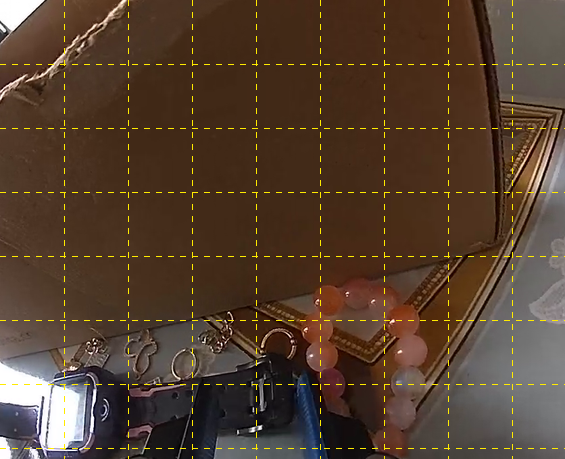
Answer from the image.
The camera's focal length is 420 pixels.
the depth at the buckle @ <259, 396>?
~0.119 m

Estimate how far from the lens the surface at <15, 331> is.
~0.170 m

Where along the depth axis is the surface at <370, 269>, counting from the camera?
~0.130 m

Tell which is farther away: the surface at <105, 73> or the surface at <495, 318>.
The surface at <495, 318>

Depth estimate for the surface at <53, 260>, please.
~0.117 m

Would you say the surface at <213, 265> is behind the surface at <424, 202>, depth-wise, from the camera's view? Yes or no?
Yes

